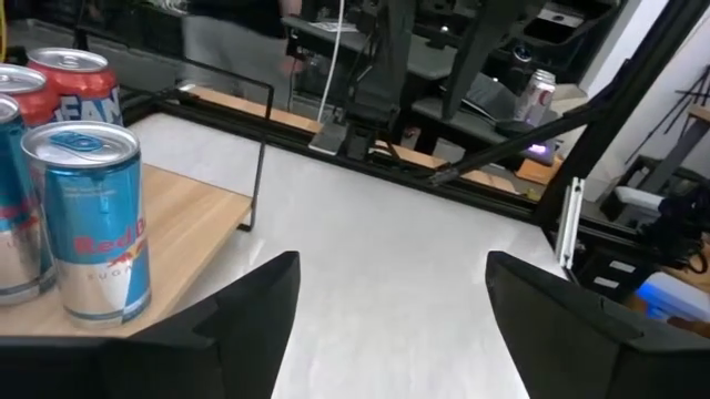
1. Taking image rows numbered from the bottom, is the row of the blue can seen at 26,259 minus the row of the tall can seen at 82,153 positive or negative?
Negative.
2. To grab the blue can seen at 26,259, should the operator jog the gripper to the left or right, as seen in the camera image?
Left.
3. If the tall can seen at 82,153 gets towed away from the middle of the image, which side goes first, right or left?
Left.
